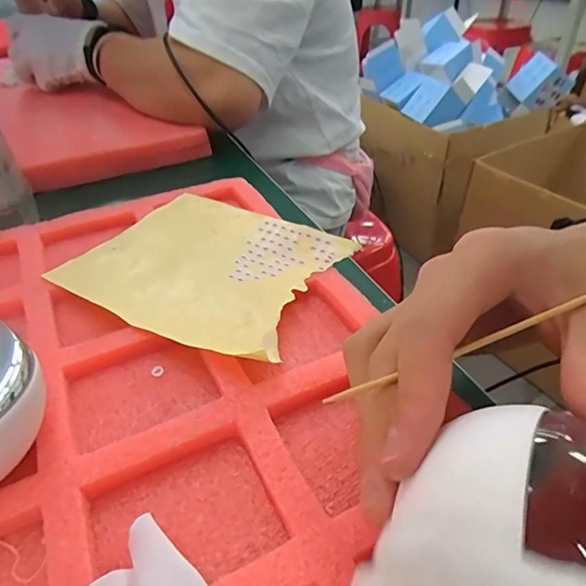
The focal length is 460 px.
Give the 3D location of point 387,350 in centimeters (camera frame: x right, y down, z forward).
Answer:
(3.4, 2.1, 16.5)

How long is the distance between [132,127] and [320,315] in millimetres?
440

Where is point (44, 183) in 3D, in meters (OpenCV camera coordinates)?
(-0.225, -0.099, 0.416)

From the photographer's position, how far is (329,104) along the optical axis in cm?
66.4

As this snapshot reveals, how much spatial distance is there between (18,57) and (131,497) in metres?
0.621

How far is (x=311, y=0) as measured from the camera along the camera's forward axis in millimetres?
525

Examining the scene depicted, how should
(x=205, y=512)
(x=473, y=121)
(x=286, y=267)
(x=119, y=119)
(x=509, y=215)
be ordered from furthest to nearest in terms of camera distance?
(x=473, y=121)
(x=509, y=215)
(x=119, y=119)
(x=286, y=267)
(x=205, y=512)

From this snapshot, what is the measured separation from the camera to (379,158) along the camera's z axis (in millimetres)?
1485

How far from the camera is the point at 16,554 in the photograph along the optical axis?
16.8 cm

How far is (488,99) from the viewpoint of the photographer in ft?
4.569

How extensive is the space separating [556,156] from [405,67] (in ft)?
1.747

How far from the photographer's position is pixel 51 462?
18.4cm

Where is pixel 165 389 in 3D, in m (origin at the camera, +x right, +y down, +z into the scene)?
(-0.062, 0.047, 0.224)

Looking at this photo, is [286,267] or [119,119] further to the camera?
[119,119]

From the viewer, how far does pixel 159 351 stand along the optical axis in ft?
0.796

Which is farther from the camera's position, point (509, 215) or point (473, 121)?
point (473, 121)

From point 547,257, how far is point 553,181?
4.186ft

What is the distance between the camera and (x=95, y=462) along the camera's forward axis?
18.5 cm

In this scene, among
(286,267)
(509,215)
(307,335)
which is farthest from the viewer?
(509,215)

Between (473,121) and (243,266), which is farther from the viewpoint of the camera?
(473,121)

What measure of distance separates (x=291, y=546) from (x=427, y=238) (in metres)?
1.331

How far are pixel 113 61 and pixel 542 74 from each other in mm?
1279

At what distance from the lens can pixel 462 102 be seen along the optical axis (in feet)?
4.398
